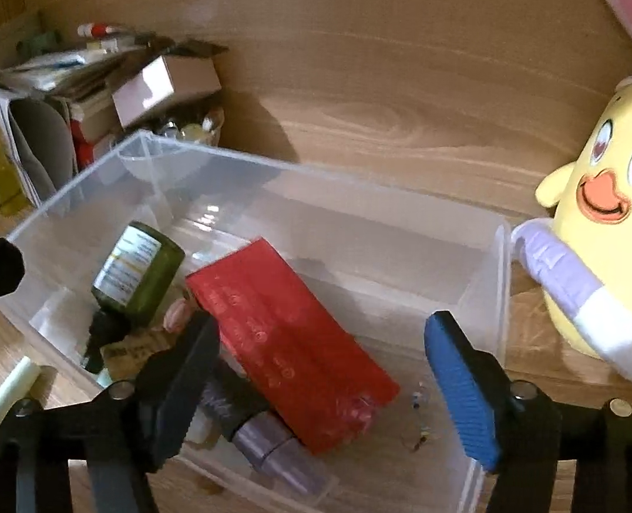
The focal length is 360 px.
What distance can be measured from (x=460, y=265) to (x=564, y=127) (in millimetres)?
149

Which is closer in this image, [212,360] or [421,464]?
[212,360]

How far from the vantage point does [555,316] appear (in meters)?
0.180

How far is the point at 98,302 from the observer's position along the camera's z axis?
17.8 centimetres

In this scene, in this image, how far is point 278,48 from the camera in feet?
0.864

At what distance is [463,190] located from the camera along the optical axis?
0.957ft

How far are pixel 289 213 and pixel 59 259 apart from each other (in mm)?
158

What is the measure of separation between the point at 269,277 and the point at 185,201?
0.109m

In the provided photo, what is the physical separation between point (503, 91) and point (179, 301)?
0.866ft

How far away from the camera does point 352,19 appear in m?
0.227

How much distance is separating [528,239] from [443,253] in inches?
2.02

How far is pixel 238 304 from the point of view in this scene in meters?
0.192

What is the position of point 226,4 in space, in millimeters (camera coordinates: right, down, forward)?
(-78, -212, 247)

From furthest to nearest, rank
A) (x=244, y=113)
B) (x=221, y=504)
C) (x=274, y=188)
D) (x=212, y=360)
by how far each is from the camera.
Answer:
(x=244, y=113)
(x=274, y=188)
(x=221, y=504)
(x=212, y=360)

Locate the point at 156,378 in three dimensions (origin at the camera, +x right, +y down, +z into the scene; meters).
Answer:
(-0.038, 0.030, 0.078)

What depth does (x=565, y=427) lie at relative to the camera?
6.2 cm

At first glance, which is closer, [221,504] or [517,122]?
[221,504]

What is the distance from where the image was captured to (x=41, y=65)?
0.228 meters

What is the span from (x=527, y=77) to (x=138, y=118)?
0.314 m

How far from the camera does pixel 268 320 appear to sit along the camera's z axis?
0.187m

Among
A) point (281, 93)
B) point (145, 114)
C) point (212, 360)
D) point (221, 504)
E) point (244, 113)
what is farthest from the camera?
point (244, 113)

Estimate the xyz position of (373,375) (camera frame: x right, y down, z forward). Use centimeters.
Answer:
(2.7, 5.8, 16.8)

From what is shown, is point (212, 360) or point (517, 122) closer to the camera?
point (212, 360)
